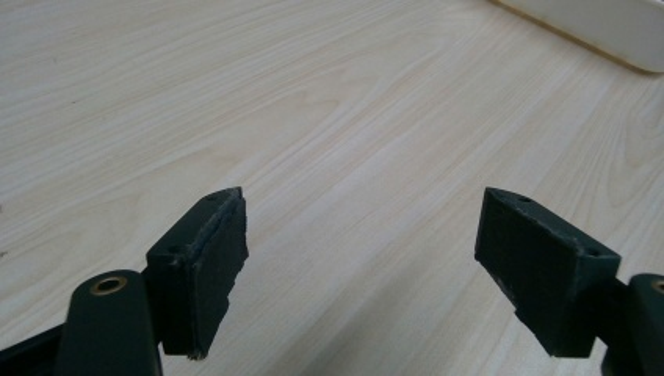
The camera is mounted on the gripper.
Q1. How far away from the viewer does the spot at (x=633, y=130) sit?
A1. 23.8 cm

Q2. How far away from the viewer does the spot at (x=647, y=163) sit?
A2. 21.9 cm

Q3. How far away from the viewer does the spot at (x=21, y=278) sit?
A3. 14.6 cm

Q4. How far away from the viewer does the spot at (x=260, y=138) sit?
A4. 20.6 cm

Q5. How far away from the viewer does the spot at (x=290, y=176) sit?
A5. 19.1 cm

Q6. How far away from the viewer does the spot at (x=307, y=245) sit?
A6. 16.6 cm

